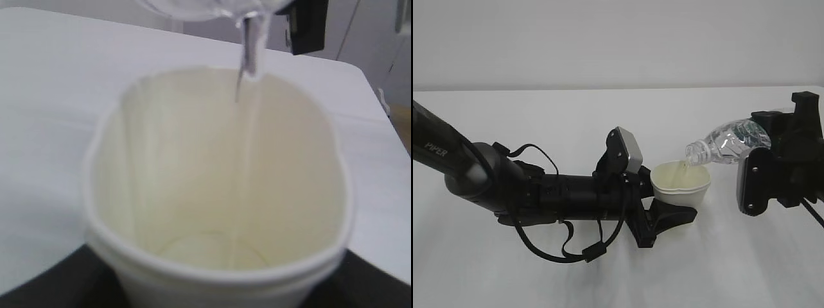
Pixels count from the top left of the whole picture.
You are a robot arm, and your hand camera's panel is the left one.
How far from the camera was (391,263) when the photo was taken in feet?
0.633

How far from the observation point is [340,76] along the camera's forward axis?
426 millimetres

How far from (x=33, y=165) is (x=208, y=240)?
0.465ft

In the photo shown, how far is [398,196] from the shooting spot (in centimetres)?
24.3

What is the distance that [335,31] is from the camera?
1196mm

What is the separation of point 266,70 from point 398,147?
0.173m

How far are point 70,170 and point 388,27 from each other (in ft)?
4.322

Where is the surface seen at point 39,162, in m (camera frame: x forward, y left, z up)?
(0.231, 0.120, -0.014)

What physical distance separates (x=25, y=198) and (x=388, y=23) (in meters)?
1.345

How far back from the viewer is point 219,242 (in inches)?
6.79

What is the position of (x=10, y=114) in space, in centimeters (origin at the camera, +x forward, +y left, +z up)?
(27.4, 16.8, 2.4)

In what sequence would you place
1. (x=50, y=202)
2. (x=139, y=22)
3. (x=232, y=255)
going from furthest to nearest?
(x=139, y=22)
(x=50, y=202)
(x=232, y=255)

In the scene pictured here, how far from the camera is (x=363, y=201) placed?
23.4cm

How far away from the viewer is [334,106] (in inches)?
13.95

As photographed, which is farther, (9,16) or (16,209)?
(9,16)

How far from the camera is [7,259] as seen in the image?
169 millimetres

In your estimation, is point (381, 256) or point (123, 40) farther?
point (123, 40)

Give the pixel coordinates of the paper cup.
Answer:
[218, 192]
